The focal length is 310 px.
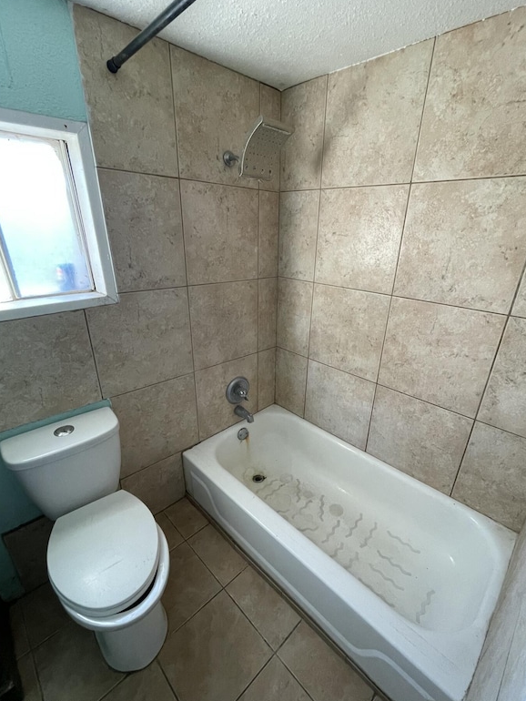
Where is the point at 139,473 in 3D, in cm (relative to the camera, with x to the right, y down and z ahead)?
(-61, 62, 156)

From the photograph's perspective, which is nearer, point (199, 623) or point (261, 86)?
point (199, 623)

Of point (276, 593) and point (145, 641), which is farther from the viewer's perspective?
point (276, 593)

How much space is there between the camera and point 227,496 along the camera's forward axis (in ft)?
4.66

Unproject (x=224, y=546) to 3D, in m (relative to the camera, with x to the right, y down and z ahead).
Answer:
(-0.19, 0.97, 1.53)

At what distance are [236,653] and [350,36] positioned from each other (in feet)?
7.36

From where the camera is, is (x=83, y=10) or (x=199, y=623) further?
(x=199, y=623)

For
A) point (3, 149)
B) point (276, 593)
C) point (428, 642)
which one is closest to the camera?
point (428, 642)

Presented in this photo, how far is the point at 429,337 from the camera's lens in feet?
4.23

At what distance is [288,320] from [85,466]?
3.99 feet

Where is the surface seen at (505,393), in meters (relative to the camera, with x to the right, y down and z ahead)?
(0.91, 0.16, 1.13)

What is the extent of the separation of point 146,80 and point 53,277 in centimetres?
78

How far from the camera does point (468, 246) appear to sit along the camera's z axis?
3.69 feet

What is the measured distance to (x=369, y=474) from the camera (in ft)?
5.35

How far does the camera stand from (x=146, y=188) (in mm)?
1236

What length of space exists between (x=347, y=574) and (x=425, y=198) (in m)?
1.43

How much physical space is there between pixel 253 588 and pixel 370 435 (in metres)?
0.89

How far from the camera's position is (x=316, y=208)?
1.55 m

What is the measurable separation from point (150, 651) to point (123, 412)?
2.92ft

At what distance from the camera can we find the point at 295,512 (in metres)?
1.65

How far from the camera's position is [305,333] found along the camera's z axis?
1780 millimetres

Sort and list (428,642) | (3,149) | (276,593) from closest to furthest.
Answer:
1. (428,642)
2. (3,149)
3. (276,593)

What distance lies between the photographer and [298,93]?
4.90 feet
